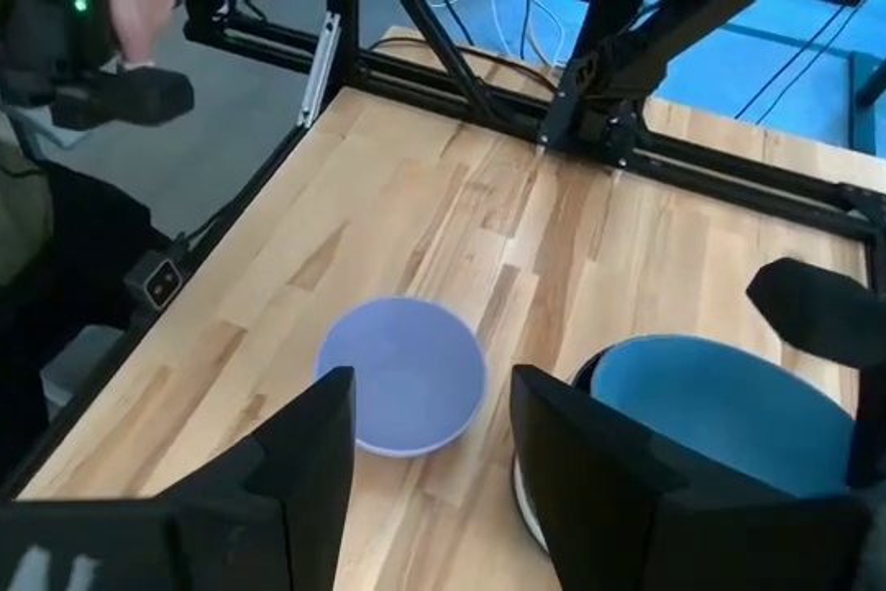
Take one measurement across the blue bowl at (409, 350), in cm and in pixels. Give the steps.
Physical size ≈ 14.5 cm
Edges: (364, 305), (448, 442)
Size in pixels = √((448 − 364)² + (442 − 305)²) = 161 px
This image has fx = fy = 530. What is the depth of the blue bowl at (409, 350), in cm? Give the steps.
Distance = focal length × physical size / size in pixels = 530 × 14.5 / 161 = 47.7 cm
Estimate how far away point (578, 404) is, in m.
0.084
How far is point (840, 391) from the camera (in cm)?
54.8
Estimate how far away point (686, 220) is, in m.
0.677
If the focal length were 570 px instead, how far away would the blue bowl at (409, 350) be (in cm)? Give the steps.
Distance = focal length × physical size / size in pixels = 570 × 14.5 / 161 = 51.3 cm
